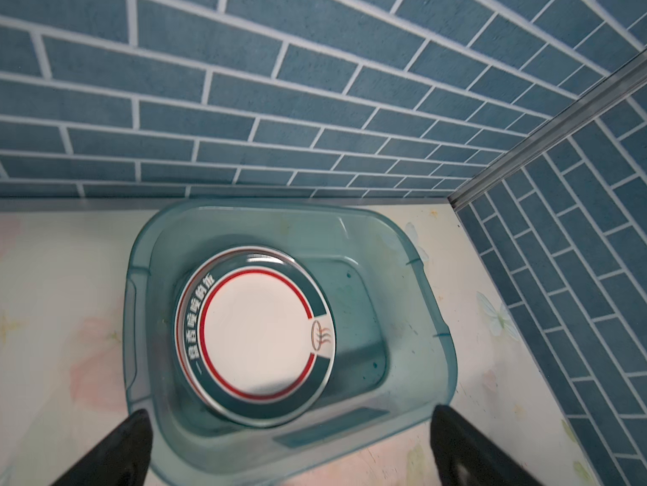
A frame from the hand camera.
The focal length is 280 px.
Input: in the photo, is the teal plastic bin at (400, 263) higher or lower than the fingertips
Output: Higher.
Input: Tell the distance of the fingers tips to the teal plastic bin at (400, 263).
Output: 0.371 metres.
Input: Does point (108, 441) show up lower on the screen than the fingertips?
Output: Yes.
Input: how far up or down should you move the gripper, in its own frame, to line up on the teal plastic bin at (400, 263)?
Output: Down by 0.123 metres.
